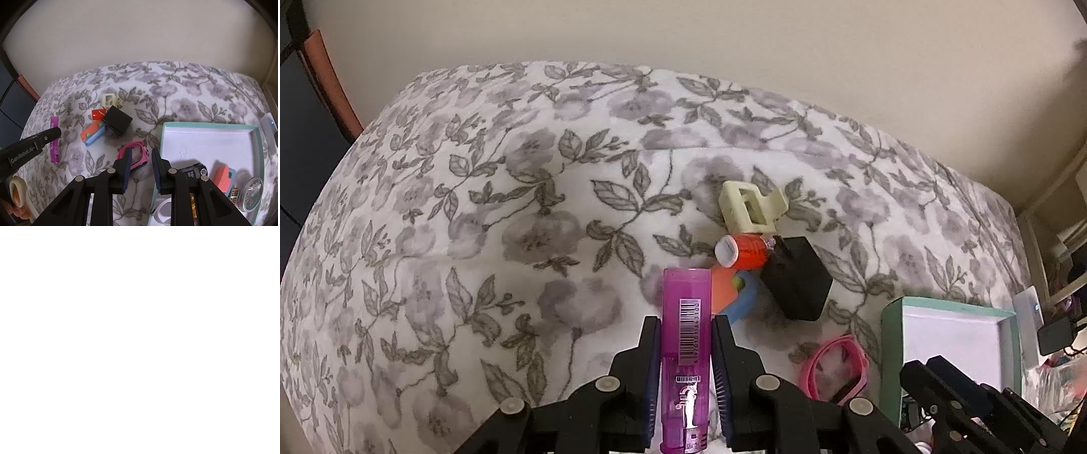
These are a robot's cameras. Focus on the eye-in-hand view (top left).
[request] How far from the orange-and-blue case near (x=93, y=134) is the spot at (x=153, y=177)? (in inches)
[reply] 6.0 inches
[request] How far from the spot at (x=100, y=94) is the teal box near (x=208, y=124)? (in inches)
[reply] 11.8 inches
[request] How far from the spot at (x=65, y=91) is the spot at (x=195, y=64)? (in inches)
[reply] 22.1 inches
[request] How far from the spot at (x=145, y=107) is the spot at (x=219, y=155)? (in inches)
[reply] 7.5 inches
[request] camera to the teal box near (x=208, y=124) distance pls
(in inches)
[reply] 6.5 inches
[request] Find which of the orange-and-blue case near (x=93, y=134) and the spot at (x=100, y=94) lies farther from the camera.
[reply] the spot at (x=100, y=94)
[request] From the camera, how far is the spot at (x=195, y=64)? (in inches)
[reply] 11.5 inches
